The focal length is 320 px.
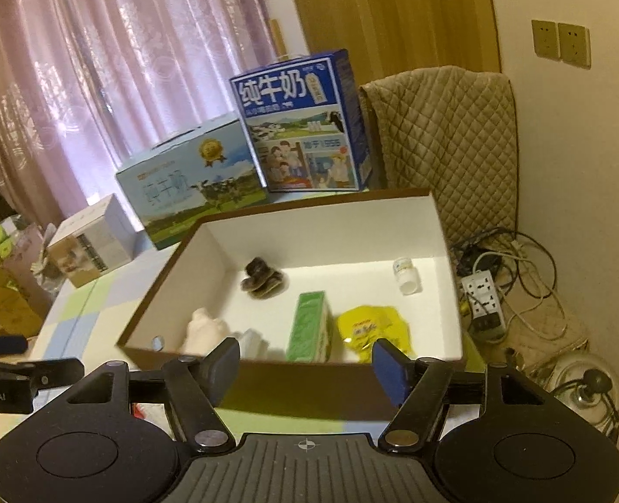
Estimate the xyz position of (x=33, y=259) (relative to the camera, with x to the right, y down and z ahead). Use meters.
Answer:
(-1.199, 0.015, 1.036)

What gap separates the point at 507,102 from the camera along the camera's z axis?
2.157ft

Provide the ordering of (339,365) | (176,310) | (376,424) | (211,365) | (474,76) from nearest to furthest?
(211,365)
(339,365)
(376,424)
(176,310)
(474,76)

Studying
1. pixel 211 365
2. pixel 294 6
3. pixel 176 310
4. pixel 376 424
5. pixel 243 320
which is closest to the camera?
pixel 211 365

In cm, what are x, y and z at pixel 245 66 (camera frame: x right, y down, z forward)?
(-28.0, -82.6, 126.3)

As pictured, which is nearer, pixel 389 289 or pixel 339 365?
pixel 339 365

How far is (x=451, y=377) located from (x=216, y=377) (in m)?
0.071

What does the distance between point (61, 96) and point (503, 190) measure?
1.901 meters

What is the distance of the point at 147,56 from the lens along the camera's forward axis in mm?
1167

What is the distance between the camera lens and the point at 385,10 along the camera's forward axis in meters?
0.560

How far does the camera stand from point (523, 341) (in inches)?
24.17

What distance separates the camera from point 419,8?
22.05 inches

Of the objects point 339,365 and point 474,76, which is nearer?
point 339,365

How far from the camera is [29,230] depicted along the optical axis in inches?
42.82

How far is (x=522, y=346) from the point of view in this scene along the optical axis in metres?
0.607

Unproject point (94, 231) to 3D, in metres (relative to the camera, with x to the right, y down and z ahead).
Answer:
(-0.468, -0.048, 0.598)

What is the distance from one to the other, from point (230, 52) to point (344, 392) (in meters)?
1.467

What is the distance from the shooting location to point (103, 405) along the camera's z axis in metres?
0.058

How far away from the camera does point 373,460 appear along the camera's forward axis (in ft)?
0.165

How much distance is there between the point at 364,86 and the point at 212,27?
0.987 metres

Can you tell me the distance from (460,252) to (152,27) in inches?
60.92

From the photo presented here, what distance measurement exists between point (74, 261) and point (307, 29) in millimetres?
730

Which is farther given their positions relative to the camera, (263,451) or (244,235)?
(244,235)
